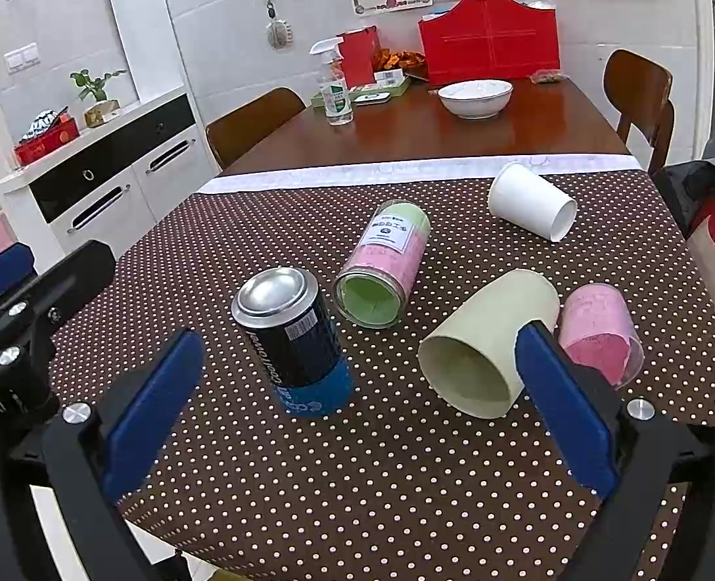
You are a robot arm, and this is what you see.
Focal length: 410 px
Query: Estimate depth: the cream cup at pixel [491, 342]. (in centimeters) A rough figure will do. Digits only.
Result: 25
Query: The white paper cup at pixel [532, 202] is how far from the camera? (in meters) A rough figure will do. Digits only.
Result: 0.40
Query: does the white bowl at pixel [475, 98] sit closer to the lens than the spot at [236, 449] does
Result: No
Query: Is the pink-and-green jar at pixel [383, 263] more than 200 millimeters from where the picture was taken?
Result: Yes
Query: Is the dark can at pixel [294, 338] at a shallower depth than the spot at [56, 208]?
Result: Yes
